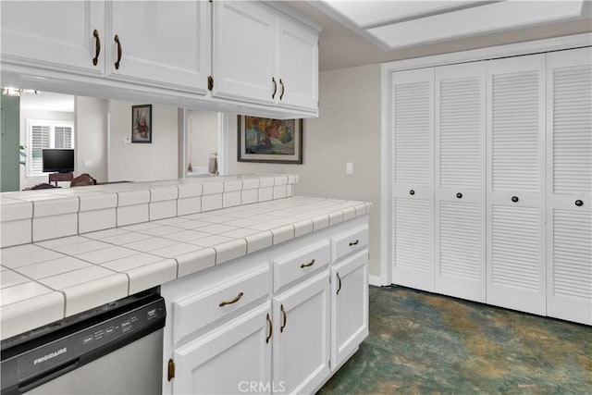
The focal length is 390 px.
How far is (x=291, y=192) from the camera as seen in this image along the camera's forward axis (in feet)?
8.70

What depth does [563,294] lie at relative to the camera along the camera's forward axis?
283cm

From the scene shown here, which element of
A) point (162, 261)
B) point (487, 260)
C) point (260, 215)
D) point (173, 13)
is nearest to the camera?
point (162, 261)

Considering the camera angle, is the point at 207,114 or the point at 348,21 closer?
the point at 348,21

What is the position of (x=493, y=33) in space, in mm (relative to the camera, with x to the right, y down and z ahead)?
(1351, -1120, 2645)

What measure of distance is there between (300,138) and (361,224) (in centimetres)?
188

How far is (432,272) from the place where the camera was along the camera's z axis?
11.1ft

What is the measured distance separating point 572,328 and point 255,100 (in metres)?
2.67

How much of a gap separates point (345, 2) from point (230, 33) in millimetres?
743

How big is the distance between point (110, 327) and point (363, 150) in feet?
9.73

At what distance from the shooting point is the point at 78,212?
54.4 inches

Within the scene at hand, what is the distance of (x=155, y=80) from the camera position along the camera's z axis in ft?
5.08

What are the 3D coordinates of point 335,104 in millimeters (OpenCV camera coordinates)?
(378, -899, 3721)

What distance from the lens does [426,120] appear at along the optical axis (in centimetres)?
331

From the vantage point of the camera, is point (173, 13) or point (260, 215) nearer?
point (173, 13)

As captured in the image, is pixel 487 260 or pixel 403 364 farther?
pixel 487 260

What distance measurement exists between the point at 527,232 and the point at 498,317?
68cm

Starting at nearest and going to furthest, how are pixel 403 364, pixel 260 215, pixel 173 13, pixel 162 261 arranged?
pixel 162 261
pixel 173 13
pixel 260 215
pixel 403 364

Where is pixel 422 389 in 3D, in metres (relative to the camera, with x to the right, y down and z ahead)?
(0.65, 0.99, 1.99)

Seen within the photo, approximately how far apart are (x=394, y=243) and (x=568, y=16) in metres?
2.10

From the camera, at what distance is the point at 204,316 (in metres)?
1.20

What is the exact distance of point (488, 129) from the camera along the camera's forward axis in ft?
10.0

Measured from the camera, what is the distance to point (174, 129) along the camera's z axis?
2646 mm
